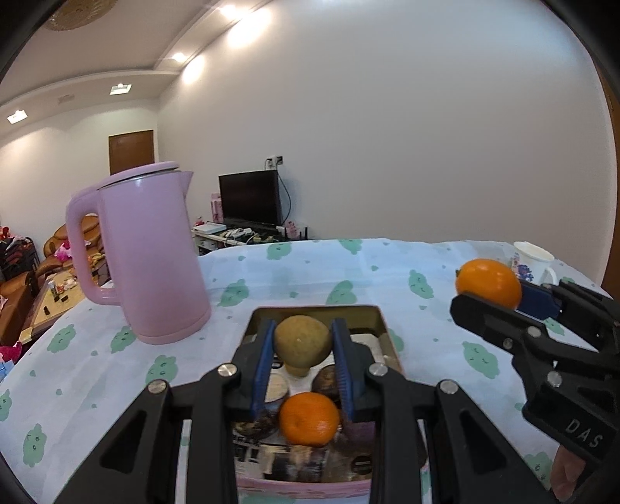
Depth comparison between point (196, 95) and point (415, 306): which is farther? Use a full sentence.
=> As for point (196, 95) and point (415, 306), the farther away is point (196, 95).
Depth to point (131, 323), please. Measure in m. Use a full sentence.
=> Point (131, 323) appears at a camera distance of 0.26 metres.
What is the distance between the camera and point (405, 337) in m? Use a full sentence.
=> Measured from the camera, point (405, 337) is 0.27 metres away.
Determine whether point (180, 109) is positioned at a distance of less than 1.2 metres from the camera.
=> No
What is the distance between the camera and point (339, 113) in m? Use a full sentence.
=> In camera coordinates, point (339, 113) has a depth of 1.32 metres.
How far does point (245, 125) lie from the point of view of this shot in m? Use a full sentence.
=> Relative to the camera, point (245, 125) sits at a depth of 1.83 metres.
